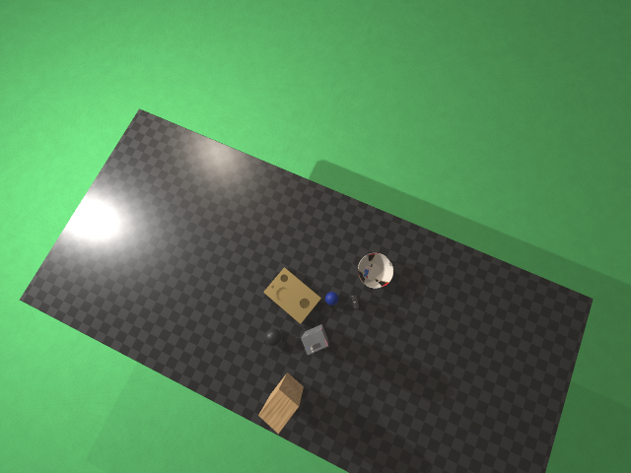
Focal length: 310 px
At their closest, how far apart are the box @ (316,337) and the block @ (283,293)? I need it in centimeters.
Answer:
2.6
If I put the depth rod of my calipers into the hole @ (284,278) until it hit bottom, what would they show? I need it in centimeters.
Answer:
1.8
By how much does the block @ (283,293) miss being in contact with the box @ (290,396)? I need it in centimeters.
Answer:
14.2
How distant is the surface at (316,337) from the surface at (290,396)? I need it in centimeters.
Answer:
15.0
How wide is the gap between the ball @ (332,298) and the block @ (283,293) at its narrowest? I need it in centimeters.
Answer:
1.2
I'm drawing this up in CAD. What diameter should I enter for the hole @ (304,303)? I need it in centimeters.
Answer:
2.9
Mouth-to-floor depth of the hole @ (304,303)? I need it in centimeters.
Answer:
1.7
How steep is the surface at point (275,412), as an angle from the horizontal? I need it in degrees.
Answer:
0
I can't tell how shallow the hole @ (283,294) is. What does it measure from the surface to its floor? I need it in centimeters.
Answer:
0.5
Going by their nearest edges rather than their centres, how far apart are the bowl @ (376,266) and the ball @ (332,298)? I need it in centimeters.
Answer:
8.2
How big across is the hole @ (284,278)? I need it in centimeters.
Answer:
2.3
